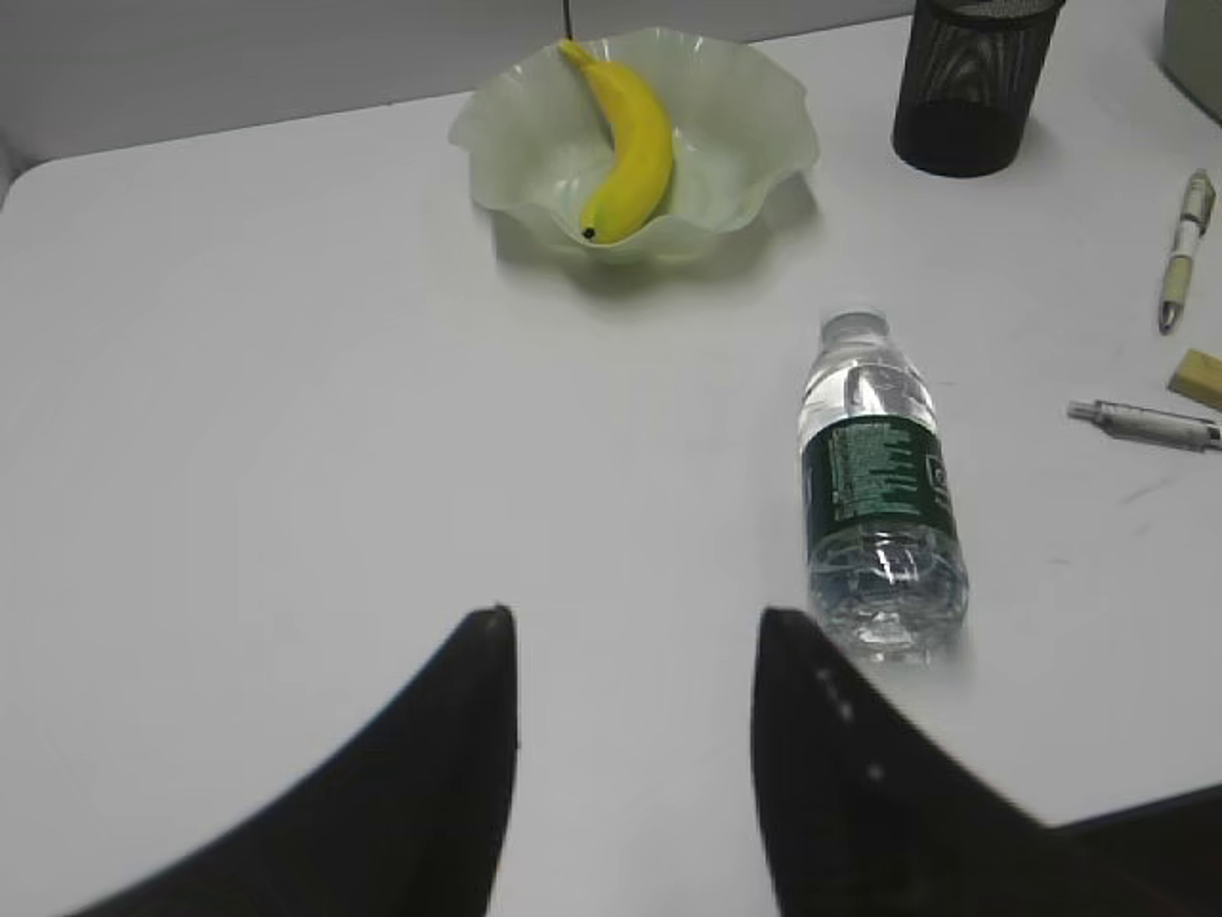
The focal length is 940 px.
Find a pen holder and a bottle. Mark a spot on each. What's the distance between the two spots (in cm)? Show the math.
Pen holder: at (974, 62), depth ~ 53.0 cm
Bottle: at (884, 558), depth ~ 35.0 cm
Offset across the image ~ 27.2 cm
Depth offset = 53.0 - 35.0 = 18.0 cm
Distance = sqrt(offset across the image**2 + depth offset**2) = sqrt(27.2**2 + 18.0**2) = 32.6 cm
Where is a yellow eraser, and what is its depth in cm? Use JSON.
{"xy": [1198, 373], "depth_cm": 44.9}
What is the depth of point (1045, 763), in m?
0.348
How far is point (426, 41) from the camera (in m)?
0.659
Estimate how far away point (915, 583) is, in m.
0.347
